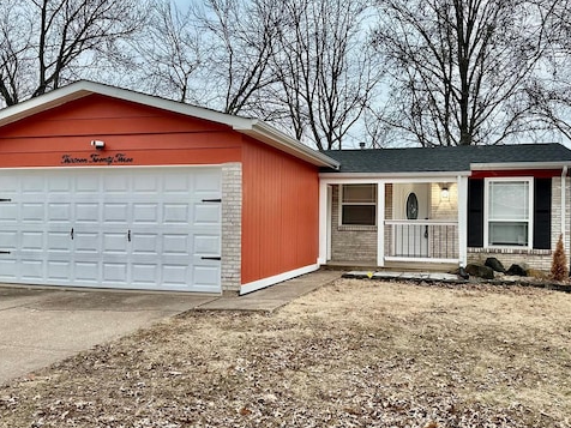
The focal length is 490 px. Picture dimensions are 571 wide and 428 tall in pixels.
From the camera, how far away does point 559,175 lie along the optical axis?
11171 mm

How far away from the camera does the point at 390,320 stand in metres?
6.47

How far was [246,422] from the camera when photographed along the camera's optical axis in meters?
3.41

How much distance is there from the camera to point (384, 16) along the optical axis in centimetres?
2068

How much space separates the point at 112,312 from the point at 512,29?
48.7ft

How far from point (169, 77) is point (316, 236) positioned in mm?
13312

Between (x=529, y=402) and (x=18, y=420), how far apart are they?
3.77 meters

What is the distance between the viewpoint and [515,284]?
9.85 metres

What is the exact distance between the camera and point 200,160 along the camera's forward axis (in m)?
8.25

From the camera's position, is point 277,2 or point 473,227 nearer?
point 473,227

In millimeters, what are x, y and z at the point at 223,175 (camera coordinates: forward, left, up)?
(8077, 1009, 630)

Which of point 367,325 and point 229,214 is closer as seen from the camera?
point 367,325

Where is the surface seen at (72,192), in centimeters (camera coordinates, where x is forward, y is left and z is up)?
(905, 386, 39)

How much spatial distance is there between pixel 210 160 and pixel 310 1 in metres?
16.7

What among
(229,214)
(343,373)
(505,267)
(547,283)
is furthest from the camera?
(505,267)

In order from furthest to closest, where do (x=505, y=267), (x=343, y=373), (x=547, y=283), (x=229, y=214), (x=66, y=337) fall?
(x=505, y=267) → (x=547, y=283) → (x=229, y=214) → (x=66, y=337) → (x=343, y=373)

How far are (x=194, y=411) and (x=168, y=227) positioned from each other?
5.26m

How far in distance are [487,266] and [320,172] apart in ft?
15.2

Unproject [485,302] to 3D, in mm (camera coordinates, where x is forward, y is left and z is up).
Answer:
(7955, -3299, -1465)

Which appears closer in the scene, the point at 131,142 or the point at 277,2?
the point at 131,142

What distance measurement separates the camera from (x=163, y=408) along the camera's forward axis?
3.65 meters

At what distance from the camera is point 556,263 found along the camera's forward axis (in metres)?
10.6

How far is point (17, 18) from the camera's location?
19.8m
